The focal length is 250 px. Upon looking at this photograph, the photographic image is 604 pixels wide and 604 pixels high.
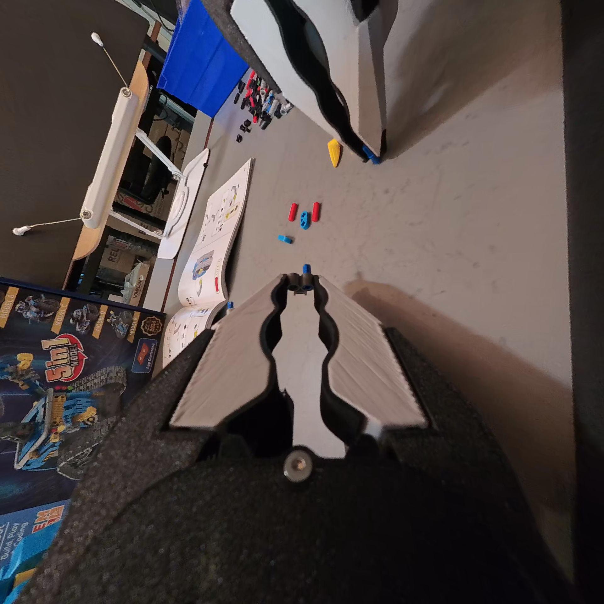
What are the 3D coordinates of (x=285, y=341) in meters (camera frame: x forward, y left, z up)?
(0.193, 0.013, -0.030)

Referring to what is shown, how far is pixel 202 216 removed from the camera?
1.384 feet

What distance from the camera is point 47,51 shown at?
353 mm

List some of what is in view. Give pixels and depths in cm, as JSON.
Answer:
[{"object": "white lamp stand", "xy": [108, 163], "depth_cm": 36.8}, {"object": "blue pin", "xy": [371, 155], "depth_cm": 16.1}, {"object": "blue bin", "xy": [202, 62], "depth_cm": 42.0}, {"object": "open instruction booklet", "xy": [212, 248], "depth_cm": 31.7}, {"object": "toy box", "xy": [65, 376], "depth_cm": 33.1}, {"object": "small grey connector", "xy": [300, 283], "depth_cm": 14.2}]

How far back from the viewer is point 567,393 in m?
0.08

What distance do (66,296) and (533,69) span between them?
484 millimetres

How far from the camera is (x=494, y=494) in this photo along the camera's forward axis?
5.1 cm

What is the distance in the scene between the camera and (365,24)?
0.345 feet

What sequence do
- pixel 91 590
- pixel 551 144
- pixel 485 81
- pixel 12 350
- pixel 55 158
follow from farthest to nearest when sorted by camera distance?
pixel 55 158 → pixel 12 350 → pixel 485 81 → pixel 551 144 → pixel 91 590

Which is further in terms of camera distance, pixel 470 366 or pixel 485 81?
pixel 485 81

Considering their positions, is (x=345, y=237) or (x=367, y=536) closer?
(x=367, y=536)

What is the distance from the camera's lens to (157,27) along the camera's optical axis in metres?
1.73

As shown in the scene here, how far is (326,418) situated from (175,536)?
4.6 centimetres

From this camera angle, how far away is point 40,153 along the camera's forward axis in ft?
1.17

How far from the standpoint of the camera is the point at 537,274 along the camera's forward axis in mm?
96

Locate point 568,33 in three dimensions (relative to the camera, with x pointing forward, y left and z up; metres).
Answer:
(0.097, -0.102, 0.103)

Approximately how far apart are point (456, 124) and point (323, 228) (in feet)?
0.31

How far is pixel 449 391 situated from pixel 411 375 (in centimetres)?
1.1
